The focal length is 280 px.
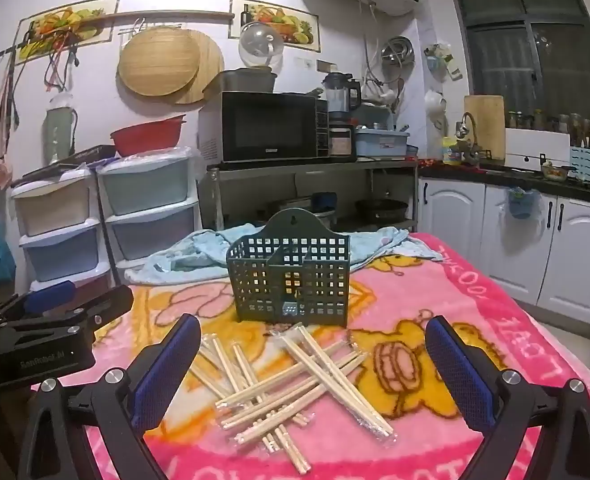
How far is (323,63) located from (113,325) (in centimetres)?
166.6

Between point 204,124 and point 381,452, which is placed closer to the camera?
point 381,452

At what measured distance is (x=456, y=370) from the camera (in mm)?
77

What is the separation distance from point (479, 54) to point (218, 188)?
2.189 meters

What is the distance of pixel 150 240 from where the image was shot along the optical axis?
860mm

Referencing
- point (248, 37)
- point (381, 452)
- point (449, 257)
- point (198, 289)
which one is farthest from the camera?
point (248, 37)

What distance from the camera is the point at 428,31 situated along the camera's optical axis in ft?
4.815

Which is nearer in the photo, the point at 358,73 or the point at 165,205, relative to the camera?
the point at 165,205

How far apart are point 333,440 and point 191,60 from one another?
138.4 centimetres

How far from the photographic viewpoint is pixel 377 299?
0.453 metres

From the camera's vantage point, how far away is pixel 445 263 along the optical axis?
57.4 cm

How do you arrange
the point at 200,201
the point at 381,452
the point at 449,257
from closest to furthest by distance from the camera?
1. the point at 381,452
2. the point at 449,257
3. the point at 200,201

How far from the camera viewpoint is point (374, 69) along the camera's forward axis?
1620mm

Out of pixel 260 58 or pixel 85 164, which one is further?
pixel 260 58

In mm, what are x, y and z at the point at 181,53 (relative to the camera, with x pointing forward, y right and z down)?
(964, -533, -845)

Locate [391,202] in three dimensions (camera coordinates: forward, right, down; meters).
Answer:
(1.616, 0.597, -0.235)

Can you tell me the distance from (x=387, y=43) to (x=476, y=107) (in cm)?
78.0

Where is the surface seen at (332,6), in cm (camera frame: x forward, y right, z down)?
(132.6, 21.5, -155.5)

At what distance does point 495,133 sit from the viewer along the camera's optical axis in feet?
4.583

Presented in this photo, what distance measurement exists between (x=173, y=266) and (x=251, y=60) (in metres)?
1.130

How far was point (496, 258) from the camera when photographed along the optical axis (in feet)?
3.837

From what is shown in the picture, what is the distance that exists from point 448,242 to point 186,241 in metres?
1.371

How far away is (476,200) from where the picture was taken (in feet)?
3.975
